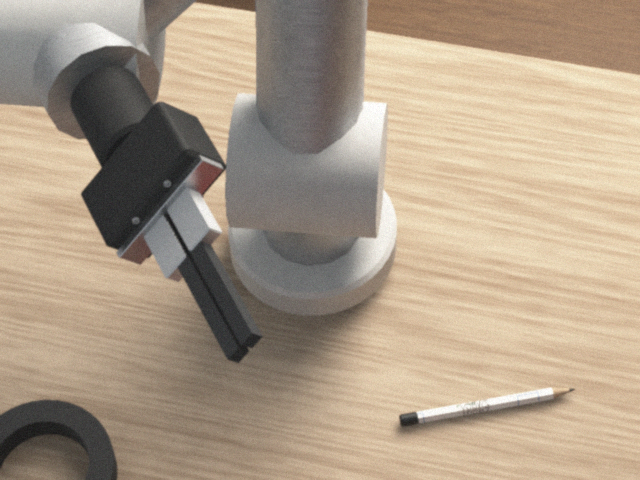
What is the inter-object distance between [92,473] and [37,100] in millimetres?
301

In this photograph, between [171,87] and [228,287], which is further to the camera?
[171,87]

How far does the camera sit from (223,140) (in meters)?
1.481

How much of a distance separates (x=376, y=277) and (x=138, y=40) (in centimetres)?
33.2

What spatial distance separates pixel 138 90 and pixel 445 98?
0.446 m

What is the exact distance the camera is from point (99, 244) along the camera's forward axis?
56.04 inches

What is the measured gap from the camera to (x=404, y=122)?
4.874 feet

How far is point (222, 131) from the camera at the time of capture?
4.876 ft

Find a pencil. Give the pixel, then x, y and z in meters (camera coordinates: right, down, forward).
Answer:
[481,406], at (0.130, 0.134, 1.317)

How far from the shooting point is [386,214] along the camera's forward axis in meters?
1.390

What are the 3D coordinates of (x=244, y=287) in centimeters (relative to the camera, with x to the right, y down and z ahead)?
(-6.4, 4.1, 139.5)

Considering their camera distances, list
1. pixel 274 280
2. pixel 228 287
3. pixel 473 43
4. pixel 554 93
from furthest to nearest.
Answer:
1. pixel 473 43
2. pixel 554 93
3. pixel 274 280
4. pixel 228 287

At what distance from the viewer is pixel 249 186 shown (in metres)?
1.269

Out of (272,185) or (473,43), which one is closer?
(272,185)

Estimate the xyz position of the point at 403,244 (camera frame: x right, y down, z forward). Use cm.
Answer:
(7.2, 0.4, 141.4)

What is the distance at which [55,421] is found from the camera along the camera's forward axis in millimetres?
1304

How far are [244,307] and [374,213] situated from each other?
0.284 metres

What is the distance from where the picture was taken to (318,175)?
4.136 ft
